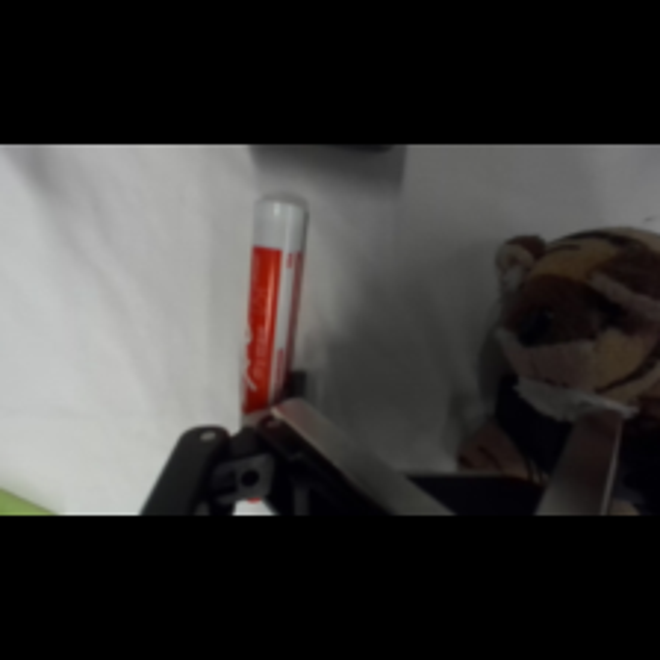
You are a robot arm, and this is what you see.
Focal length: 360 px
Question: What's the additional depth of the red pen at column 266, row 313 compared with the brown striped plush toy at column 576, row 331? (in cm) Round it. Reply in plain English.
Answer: 2cm, approximately.

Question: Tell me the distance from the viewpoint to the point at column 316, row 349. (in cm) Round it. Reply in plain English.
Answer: I'd say 14cm.

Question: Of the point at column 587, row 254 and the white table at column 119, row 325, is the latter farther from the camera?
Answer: Yes.

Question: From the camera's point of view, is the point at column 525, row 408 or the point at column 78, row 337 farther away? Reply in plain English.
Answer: It would be the point at column 78, row 337.

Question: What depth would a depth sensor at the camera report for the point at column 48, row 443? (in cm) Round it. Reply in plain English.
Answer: 15cm from the camera.

